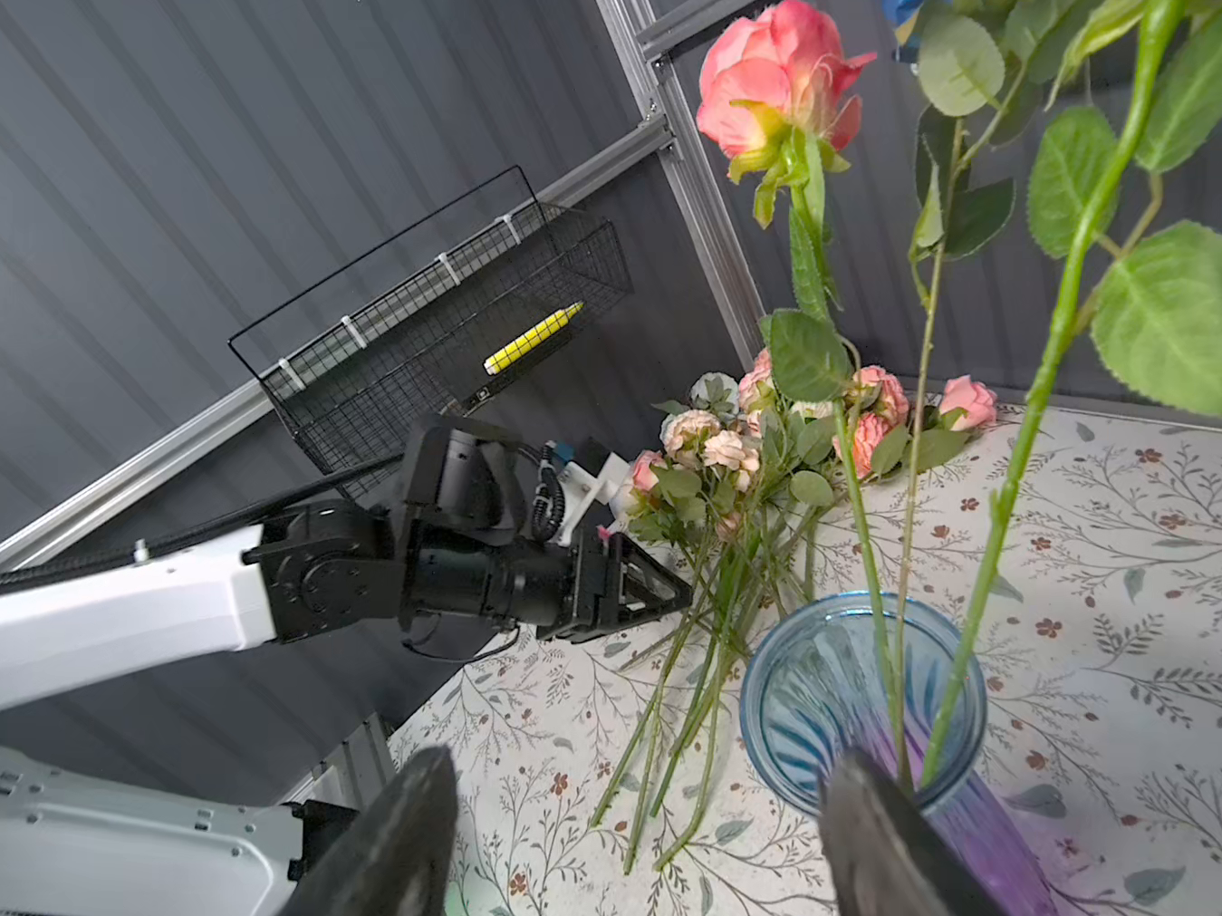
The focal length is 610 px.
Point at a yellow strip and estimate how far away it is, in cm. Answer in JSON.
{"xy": [562, 317], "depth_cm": 63.7}
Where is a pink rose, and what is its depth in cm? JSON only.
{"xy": [779, 64], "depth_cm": 27.1}
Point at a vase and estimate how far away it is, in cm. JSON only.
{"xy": [815, 709], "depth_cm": 28.6}
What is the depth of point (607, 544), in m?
0.436
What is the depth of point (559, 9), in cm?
74.5
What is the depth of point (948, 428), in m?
0.634
